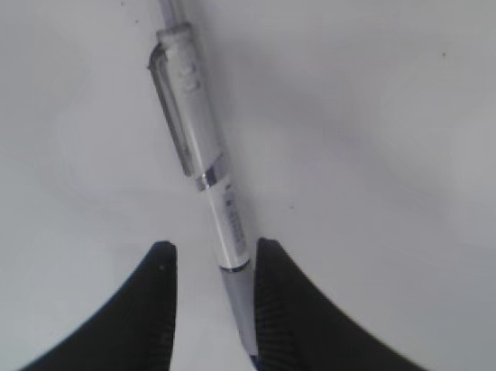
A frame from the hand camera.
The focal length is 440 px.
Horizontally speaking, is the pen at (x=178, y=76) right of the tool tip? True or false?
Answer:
false
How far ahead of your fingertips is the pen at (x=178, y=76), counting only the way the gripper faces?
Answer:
0.03 m
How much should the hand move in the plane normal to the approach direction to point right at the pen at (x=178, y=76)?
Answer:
left by 0.01 m / up by 0.05 m
